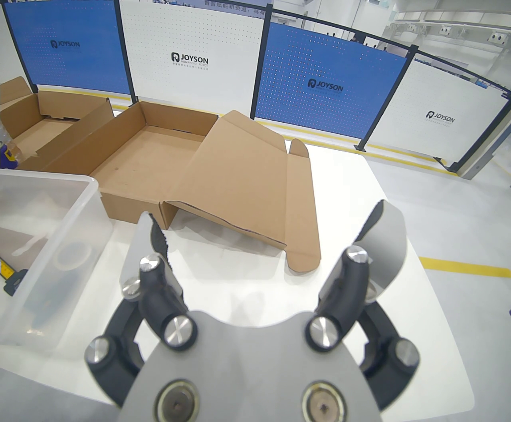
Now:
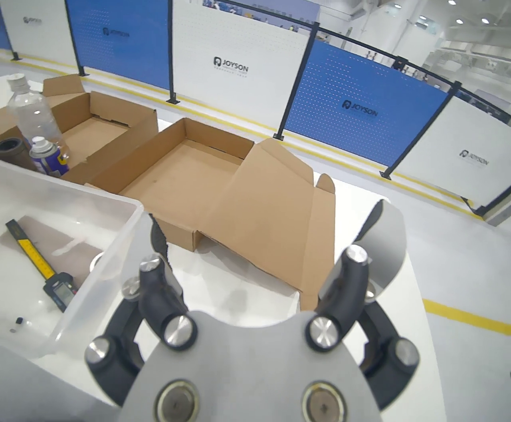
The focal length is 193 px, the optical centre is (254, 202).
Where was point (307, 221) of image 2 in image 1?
[284, 184]
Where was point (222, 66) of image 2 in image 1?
[181, 62]
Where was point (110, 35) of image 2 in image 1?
[59, 48]
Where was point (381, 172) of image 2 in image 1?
[356, 146]
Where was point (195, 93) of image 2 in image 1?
[159, 94]
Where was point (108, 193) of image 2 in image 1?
[57, 174]
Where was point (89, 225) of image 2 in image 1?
[48, 221]
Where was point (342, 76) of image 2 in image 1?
[303, 56]
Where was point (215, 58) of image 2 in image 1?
[173, 54]
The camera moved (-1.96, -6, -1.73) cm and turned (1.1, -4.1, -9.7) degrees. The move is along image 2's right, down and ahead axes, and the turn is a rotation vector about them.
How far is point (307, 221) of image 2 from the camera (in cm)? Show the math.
Same point in image 1: (284, 184)
Lens distortion: small
Corrected for the turn = (284, 184) rotated by (-1.1, 4.1, 9.7) degrees = (301, 194)
Shift in y = 194 - 221 = -27 px
Pixels from centre = 194 - 202 = -8 px
Depth = (focal length * move down - pixels from centre * move ahead) / shift = (193 * (-6) - (-8) * (-1.73)) / (-27) = (-1158 - 13.84) / (-27) = -1171.84 / (-27) = 43.4 cm
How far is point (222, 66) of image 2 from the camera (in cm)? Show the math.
Same point in image 1: (181, 62)
Lens distortion: too large to triangulate
Depth ~ 209.1 cm
